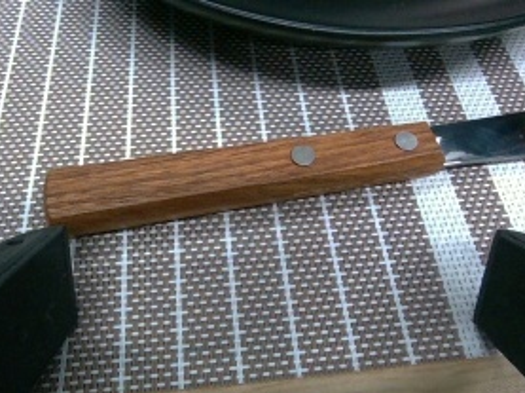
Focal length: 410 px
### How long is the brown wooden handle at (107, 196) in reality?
3.8 inches

